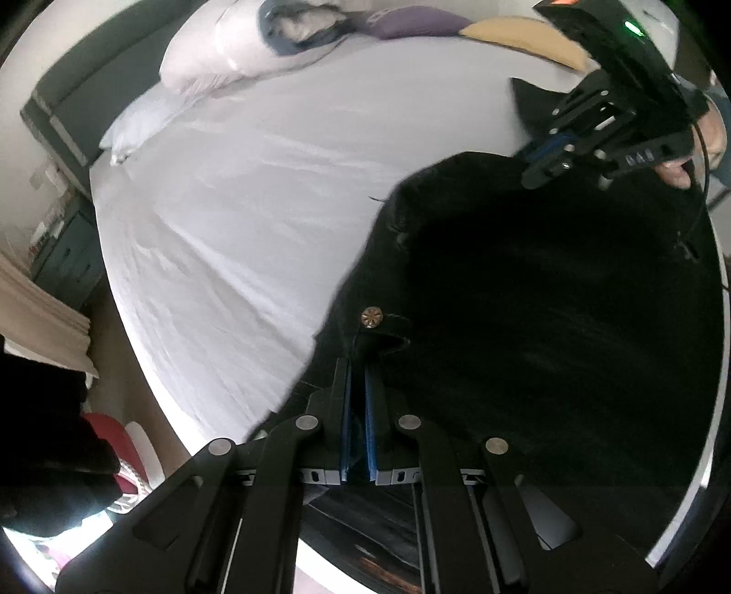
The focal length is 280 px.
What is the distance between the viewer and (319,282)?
355 millimetres

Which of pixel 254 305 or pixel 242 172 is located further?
pixel 242 172

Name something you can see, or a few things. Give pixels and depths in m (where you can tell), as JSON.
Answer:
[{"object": "white-sheeted bed", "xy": [238, 219], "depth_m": 0.437}, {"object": "purple cushion", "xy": [411, 23]}, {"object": "round brass-coloured waist button", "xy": [370, 317]}, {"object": "black fabric pants", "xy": [525, 297]}]

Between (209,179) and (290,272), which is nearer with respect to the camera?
(290,272)

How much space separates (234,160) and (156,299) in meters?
0.337

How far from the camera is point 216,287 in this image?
1.265 ft

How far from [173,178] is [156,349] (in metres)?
0.460

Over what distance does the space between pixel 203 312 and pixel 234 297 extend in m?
0.056

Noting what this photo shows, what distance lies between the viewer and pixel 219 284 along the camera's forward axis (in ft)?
1.267

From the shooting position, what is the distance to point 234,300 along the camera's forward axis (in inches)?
14.53

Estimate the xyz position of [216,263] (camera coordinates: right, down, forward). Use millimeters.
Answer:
(-221, -47, 406)

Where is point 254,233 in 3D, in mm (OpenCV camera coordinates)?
(-160, -93, 415)

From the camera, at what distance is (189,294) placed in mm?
391

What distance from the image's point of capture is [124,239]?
0.519m

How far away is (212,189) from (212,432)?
453 mm

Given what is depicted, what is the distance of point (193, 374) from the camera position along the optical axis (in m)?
0.332

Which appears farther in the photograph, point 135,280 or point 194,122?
point 194,122

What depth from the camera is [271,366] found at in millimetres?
320
